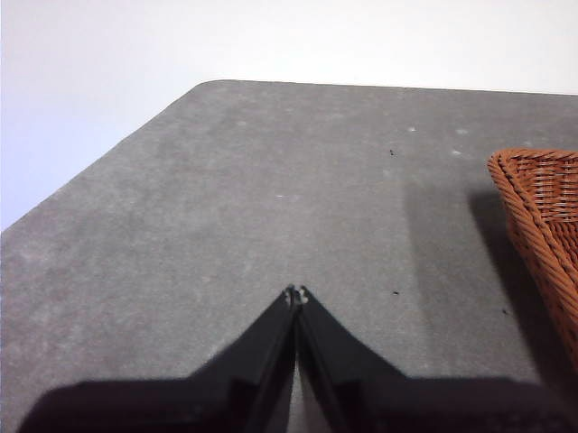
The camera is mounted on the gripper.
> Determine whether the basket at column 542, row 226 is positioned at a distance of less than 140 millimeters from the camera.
no
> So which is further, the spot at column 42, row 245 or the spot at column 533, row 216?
the spot at column 42, row 245
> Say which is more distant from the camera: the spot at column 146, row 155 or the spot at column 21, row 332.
the spot at column 146, row 155
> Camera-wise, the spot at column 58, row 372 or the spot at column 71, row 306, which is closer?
the spot at column 58, row 372
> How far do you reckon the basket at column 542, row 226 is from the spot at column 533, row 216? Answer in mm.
15 millimeters
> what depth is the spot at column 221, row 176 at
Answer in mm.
453 millimeters
